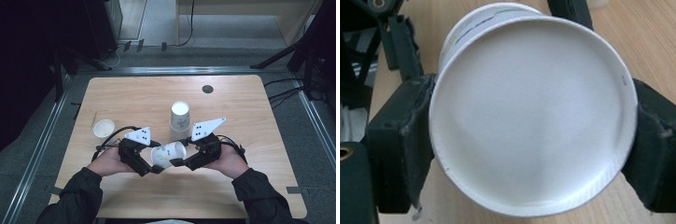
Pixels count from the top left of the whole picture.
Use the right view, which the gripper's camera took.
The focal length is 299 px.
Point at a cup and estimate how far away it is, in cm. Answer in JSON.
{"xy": [534, 117], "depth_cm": 8.2}
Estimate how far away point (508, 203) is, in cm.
8.4
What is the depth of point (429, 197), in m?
0.24
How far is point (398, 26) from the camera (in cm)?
13.4
